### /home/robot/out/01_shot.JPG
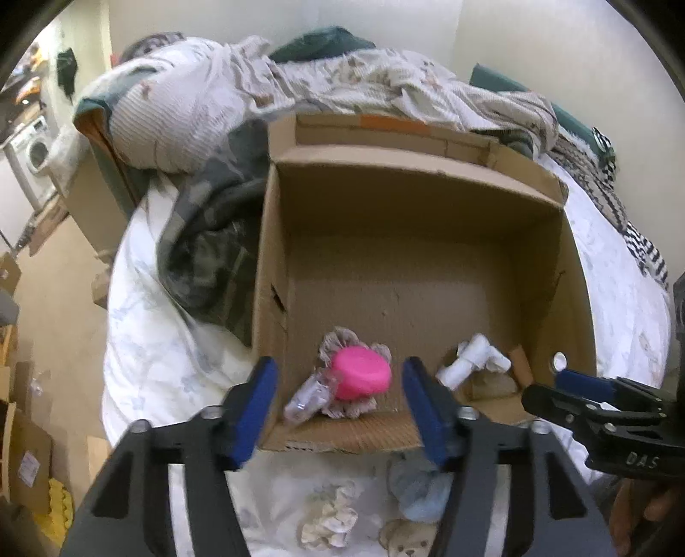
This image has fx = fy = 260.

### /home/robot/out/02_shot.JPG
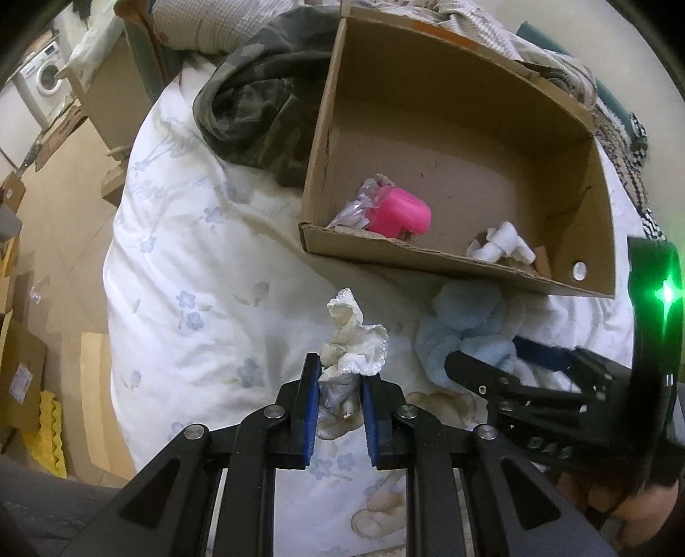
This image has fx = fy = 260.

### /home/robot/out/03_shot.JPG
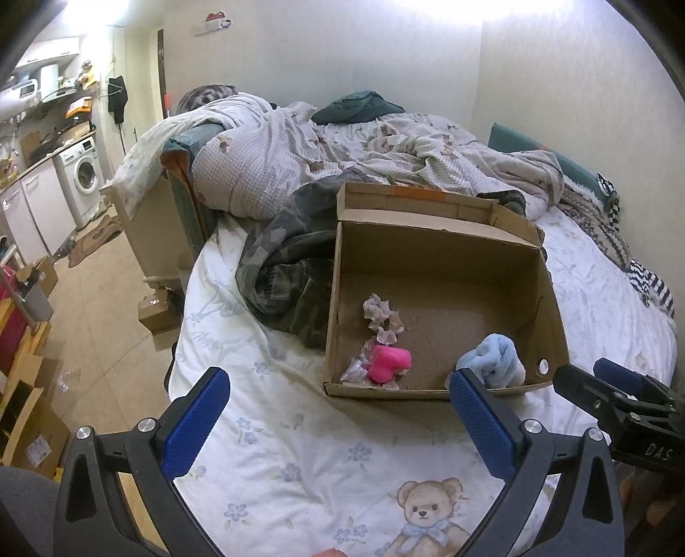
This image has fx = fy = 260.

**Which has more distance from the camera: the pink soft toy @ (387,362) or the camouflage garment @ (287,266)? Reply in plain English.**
It would be the camouflage garment.

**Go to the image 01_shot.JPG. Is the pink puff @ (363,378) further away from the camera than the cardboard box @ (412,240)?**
no

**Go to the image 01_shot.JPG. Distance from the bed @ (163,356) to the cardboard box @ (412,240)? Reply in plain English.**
Best guess: 0.289 meters.

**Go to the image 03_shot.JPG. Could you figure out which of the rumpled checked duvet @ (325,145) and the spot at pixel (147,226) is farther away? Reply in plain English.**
The rumpled checked duvet @ (325,145) is further away.

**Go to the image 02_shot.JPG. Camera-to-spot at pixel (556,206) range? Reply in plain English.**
Around 0.228 meters.

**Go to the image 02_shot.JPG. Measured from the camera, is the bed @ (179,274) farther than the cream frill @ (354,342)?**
yes

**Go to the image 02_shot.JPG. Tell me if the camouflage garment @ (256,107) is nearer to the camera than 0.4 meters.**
yes

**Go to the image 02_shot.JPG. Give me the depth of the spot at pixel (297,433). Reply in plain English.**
0.073 meters or so.

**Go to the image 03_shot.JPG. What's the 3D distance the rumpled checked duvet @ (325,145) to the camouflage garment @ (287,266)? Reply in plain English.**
Somewhere around 0.668 meters.

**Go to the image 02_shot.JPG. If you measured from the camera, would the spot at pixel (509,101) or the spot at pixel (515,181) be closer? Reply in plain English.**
Closer: the spot at pixel (509,101)

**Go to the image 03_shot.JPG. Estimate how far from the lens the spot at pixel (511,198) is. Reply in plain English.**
Looks like 0.387 meters.

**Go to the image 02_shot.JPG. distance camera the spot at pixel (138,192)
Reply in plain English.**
Looks like 0.203 meters.

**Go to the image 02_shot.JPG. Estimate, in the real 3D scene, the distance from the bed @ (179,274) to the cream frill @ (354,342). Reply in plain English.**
That's roughly 0.158 meters.

